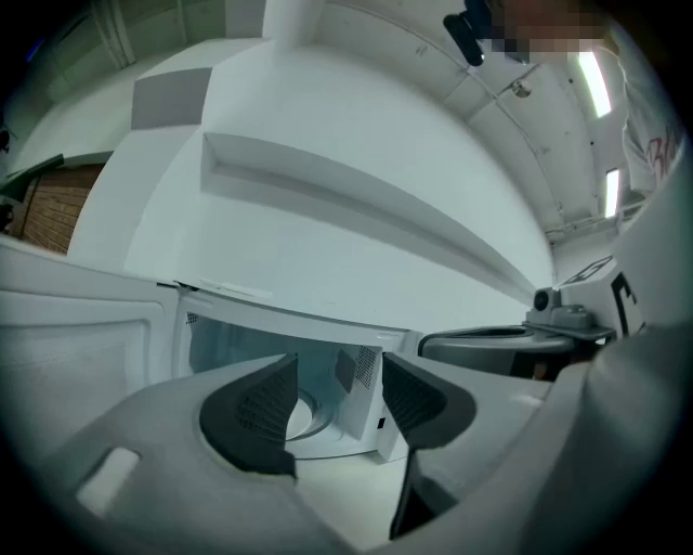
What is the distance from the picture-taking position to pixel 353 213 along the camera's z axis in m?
0.653

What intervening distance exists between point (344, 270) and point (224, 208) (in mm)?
502

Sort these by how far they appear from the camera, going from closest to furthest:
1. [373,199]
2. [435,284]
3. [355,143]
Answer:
[355,143] → [373,199] → [435,284]

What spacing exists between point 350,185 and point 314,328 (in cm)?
56.6

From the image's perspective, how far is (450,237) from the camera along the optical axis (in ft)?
2.574

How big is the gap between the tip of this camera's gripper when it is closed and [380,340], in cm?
14.5

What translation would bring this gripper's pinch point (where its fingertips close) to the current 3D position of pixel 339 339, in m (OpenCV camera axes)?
(-0.015, 0.038, 0.108)

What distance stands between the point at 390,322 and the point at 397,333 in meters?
0.416

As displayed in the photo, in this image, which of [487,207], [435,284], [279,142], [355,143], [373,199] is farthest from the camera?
[487,207]

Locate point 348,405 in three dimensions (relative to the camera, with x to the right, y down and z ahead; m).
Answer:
(0.007, 0.260, 0.272)

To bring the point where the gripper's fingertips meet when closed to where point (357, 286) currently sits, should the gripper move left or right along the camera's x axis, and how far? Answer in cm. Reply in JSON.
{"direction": "right", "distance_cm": 4.2}

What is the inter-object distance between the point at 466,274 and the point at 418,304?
440mm

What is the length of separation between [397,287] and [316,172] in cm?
55.7

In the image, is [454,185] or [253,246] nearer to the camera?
[253,246]

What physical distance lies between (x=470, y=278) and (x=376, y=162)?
2.805 feet

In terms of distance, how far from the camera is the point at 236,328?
38.3 centimetres

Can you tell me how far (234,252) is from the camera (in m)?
0.492

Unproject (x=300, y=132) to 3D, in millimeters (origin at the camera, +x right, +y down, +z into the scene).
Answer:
(-152, -488, 453)

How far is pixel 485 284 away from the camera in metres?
0.924

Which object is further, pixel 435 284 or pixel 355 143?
pixel 435 284

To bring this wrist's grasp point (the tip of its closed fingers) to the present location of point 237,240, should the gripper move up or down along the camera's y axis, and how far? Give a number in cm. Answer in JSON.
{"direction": "up", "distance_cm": 16.9}

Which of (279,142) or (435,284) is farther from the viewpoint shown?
(435,284)

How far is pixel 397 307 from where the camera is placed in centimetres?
66.1

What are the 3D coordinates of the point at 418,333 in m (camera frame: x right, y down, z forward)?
(0.118, 0.095, 0.241)

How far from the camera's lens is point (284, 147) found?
439mm

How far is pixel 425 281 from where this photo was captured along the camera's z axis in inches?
28.71

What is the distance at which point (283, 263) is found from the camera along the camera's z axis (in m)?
0.539
